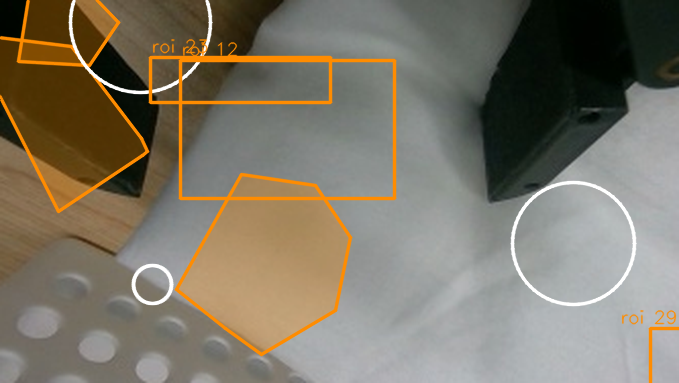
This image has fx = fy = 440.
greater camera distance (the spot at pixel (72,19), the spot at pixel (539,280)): The spot at pixel (539,280)
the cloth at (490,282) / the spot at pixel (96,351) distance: 10 cm
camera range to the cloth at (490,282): 11 cm
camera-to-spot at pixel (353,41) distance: 9 cm
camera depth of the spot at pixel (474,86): 10 cm
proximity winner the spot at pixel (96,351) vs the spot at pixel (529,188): The spot at pixel (529,188)
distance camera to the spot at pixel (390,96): 9 cm
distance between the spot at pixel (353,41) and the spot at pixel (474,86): 3 cm
